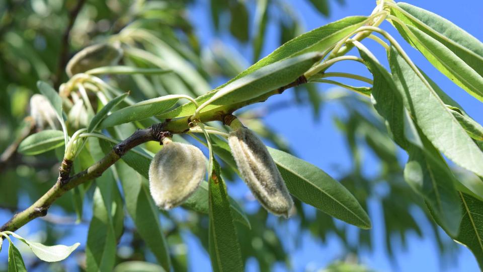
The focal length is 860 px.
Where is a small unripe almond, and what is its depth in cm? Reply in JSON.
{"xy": [260, 172], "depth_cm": 25.7}
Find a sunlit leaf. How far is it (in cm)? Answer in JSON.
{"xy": [140, 111], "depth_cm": 28.4}
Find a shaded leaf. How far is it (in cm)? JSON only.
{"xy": [319, 190], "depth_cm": 28.9}
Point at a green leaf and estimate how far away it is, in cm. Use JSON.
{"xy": [283, 52], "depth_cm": 27.3}
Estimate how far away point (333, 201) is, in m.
0.287
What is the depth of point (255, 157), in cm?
25.9
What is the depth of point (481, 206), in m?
0.279
